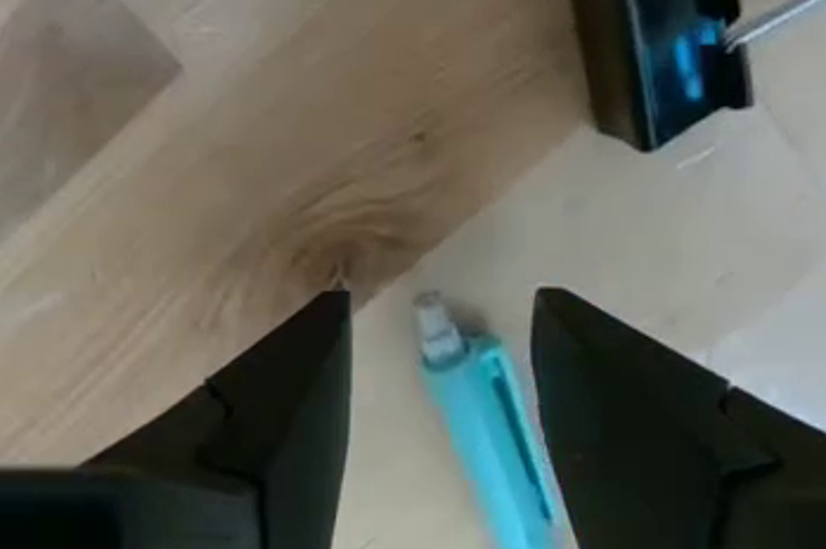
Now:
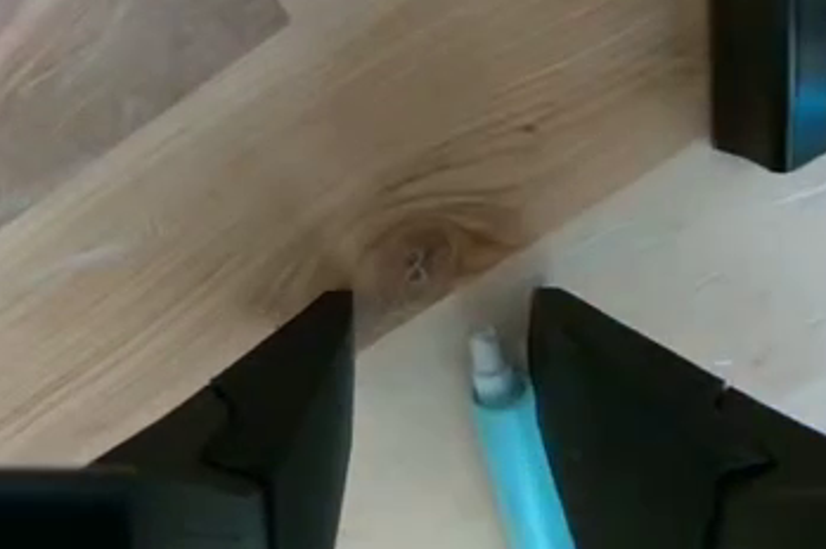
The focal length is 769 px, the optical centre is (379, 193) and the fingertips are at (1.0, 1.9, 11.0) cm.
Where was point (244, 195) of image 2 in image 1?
[167, 234]
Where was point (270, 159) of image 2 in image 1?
[185, 198]
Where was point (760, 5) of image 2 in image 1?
out of view
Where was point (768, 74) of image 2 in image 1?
[624, 63]
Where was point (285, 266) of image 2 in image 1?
[215, 293]
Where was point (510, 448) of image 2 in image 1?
[464, 409]
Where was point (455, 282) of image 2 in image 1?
[378, 285]
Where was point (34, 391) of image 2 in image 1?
[5, 436]
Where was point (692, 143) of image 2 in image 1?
[577, 128]
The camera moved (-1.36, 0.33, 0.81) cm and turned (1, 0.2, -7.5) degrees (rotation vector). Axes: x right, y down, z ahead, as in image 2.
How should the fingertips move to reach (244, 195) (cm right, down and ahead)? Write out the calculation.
Match in image 1: (167, 234)
Lens distortion: small
Corrected for the turn = (167, 234) rotated by (-1, -0.2, 7.5) degrees = (160, 219)
Disparity in x = 160 − 244 = -84 px
Pixels from centre = 160 − 379 = -219 px
Depth = (focal length × move right − pixels from centre × move ahead) / disparity = (769 × (-1.36) − (-219) × 0.81) / (-84) = (-1045.84 − (-177.39)) / (-84) = -868.45 / (-84) = 10.3 cm
Right of the camera = (x − centre x) × depth / focal length = (244 − 379) × 10.3 / 769 = -1.8 cm
Down from the camera = (y − centre y) × depth / focal length = (195 − 193) × 10.3 / 769 = 0.0 cm
From the fingertips = (right, down, depth) − fingertips = (-1.8, 0.0, 10.3) − (1.0, 1.9, 11.0) = (-2.8, -1.9, -0.7) cm
Between the fingers? no
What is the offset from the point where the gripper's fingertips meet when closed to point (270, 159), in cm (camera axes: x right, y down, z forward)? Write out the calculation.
Match in image 1: (185, 198)
Lens distortion: small
Corrected for the turn = (185, 198) rotated by (-1, -0.2, 7.5) degrees = (182, 186)
Disparity in x = 182 − 270 = -88 px
Pixels from centre = 182 − 379 = -197 px
Depth = (focal length × move right − pixels from centre × move ahead) / disparity = (769 × (-1.36) − (-197) × 0.81) / (-88) = (-1045.84 − (-159.57)) / (-88) = -886.27 / (-88) = 10.1 cm
Right of the camera = (x − centre x) × depth / focal length = (270 − 379) × 10.1 / 769 = -1.4 cm
Down from the camera = (y − centre y) × depth / focal length = (159 − 193) × 10.1 / 769 = -0.4 cm
From the fingertips = (right, down, depth) − fingertips = (-1.4, -0.4, 10.1) − (1.0, 1.9, 11.0) = (-2.4, -2.3, -0.9) cm
Between the fingers? no
